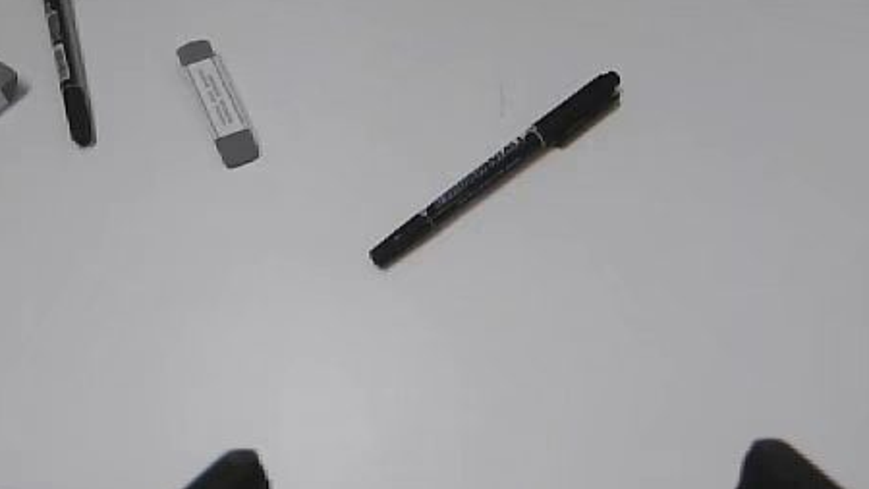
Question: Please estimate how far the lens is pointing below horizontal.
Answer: 57 deg.

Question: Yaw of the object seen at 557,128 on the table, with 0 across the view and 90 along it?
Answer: 40 deg.

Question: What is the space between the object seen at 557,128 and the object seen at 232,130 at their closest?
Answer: 7.3 cm.

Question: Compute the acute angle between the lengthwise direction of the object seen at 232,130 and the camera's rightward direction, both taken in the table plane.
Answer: 66 deg.

